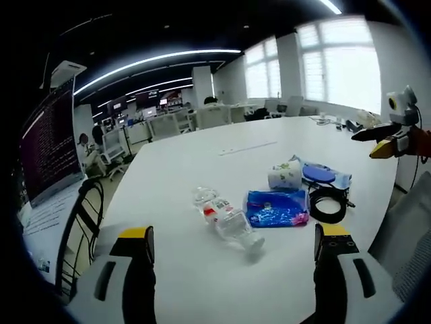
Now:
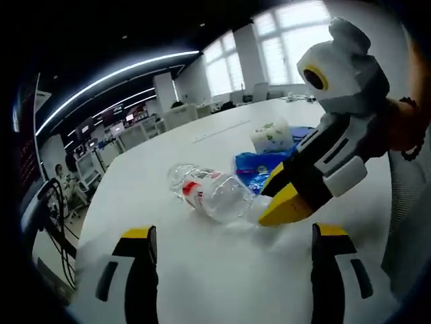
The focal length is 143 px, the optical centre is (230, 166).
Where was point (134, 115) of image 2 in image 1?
[168, 99]
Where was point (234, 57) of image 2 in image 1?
[275, 64]
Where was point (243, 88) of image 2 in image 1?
[279, 96]
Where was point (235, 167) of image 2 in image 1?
[246, 200]
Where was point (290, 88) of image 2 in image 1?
[324, 106]
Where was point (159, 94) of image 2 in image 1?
[196, 85]
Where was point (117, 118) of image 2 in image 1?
[151, 102]
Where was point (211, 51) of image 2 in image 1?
[253, 53]
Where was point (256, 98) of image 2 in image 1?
[290, 110]
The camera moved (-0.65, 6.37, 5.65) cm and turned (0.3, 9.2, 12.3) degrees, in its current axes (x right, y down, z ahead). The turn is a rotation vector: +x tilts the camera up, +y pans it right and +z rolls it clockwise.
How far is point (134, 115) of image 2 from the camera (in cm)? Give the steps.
Same point in image 1: (168, 99)
Lens distortion: too large to triangulate
Depth ≈ 490.7 cm
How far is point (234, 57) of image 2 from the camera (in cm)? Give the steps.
Same point in image 1: (275, 64)
Lens distortion: too large to triangulate
Depth ≈ 286.5 cm
